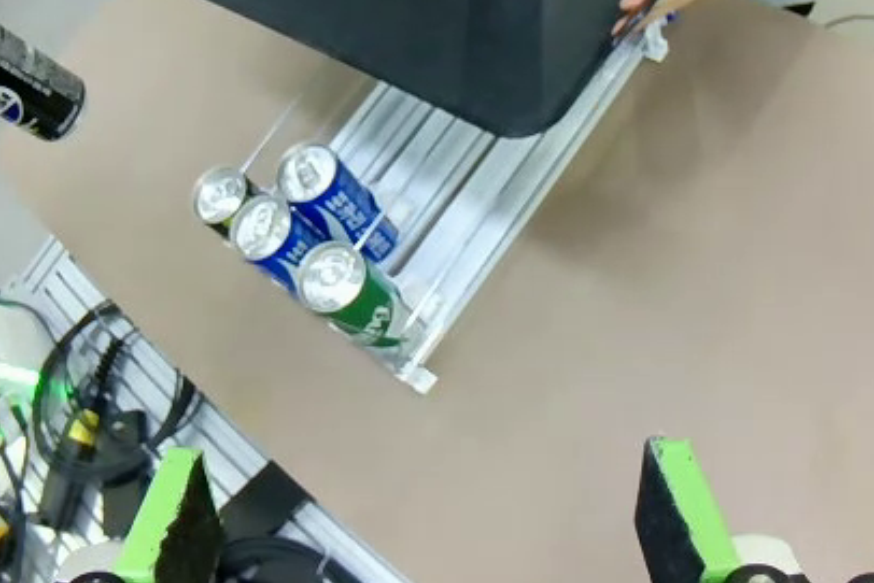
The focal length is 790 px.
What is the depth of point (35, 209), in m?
0.869
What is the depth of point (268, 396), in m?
0.670
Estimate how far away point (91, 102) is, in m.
0.920
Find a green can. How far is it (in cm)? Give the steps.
Location: (341, 287)
Endpoints: (336, 325), (379, 271)
Apparent size = √((379 - 336)² + (325 - 271)²) = 69 px
Real size ≈ 4.8 cm
Distance = focal length × real size / apparent size = 790 × 4.8 / 69 = 55.0 cm
